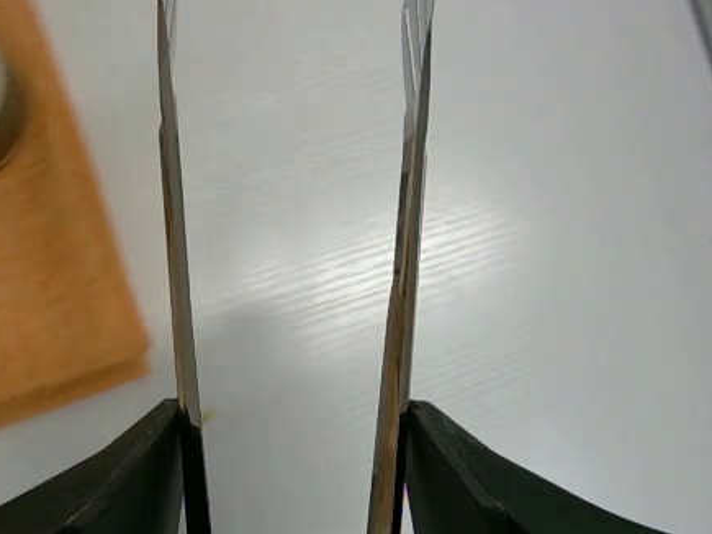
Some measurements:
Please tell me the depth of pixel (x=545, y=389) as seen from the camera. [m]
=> 0.355 m
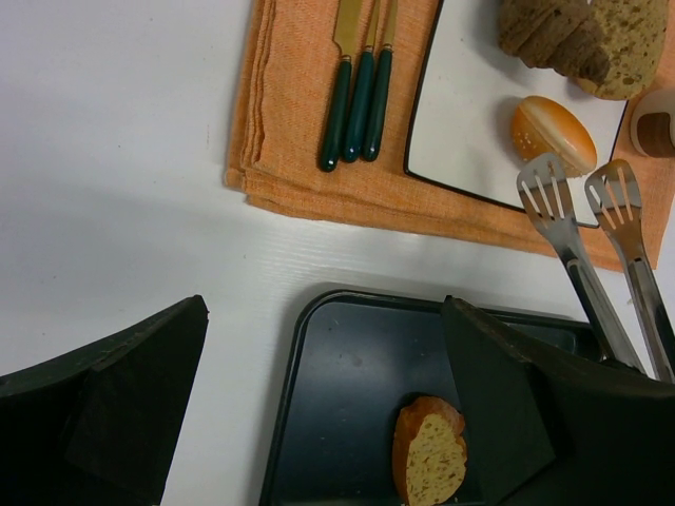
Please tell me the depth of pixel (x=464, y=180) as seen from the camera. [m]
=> 0.343 m
